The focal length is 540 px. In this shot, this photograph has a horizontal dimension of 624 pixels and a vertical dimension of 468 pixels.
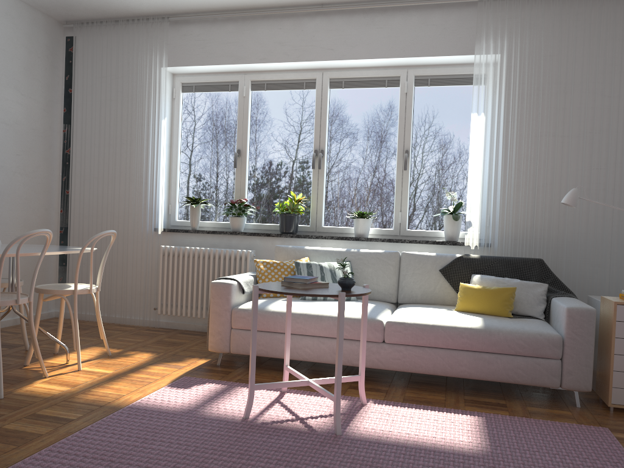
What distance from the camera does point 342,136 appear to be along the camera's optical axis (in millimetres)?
4901

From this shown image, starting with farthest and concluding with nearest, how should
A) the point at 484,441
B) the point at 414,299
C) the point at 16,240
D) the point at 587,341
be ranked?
the point at 414,299, the point at 587,341, the point at 16,240, the point at 484,441

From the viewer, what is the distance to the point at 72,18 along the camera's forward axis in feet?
17.0

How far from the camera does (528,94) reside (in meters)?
4.19

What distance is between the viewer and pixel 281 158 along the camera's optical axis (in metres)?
5.06

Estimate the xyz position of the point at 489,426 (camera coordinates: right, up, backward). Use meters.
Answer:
(0.91, -0.94, -2.78)

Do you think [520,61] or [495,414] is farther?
[520,61]

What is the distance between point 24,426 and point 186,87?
11.9ft

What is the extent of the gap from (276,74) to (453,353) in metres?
3.06

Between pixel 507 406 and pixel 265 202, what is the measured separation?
2845 millimetres

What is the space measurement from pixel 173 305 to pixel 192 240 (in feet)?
2.06

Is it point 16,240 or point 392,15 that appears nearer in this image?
point 16,240

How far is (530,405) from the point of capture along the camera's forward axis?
319cm

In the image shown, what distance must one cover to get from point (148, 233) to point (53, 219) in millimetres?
1083

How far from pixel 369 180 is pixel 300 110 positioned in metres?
0.92

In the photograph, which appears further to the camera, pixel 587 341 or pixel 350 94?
pixel 350 94

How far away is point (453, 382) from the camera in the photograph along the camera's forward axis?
11.8 ft

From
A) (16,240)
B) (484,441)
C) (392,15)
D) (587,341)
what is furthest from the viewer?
(392,15)

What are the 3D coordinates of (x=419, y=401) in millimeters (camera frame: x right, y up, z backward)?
(631, -929, -3170)

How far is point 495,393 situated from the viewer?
11.1 feet

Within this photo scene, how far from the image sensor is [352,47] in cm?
461

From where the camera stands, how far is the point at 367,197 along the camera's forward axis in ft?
15.9

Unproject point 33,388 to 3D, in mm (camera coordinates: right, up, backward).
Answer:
(-1605, -835, -3110)
